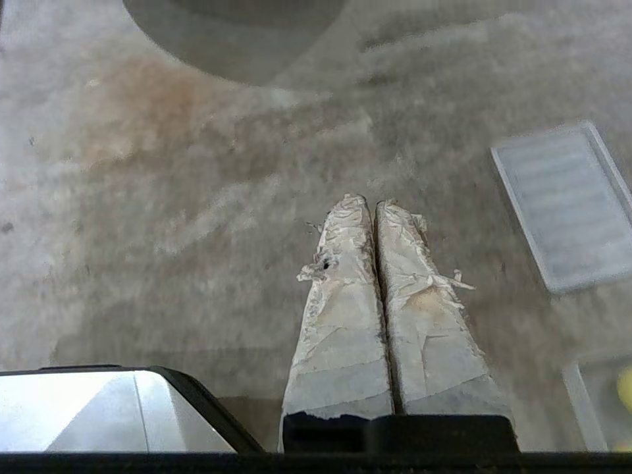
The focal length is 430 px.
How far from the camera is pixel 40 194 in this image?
2.735ft

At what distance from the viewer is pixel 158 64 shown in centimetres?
90.5

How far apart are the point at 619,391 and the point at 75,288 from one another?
861 millimetres

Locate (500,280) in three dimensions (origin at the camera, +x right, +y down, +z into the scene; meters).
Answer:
(0.289, 0.069, 0.650)

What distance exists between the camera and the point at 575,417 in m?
0.573

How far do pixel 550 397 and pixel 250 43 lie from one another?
0.845 m

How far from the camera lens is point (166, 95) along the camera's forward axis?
87.3 cm

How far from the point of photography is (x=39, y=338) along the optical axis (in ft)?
2.400

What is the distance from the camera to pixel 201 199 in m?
0.778

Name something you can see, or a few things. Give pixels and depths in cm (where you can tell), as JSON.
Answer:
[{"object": "clear box", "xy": [583, 388]}, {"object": "flat ribbed lid", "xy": [573, 204], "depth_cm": 67.2}]

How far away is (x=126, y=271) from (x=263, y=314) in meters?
0.261

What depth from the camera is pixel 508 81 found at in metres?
0.770

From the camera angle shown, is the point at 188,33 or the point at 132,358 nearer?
the point at 132,358

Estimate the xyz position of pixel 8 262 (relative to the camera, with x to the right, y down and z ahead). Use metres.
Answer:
(-0.560, 0.046, 0.792)

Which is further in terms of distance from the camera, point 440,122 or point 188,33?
point 188,33

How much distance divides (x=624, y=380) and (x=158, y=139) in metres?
0.864

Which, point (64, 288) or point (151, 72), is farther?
point (151, 72)

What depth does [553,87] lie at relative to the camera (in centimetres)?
75.4
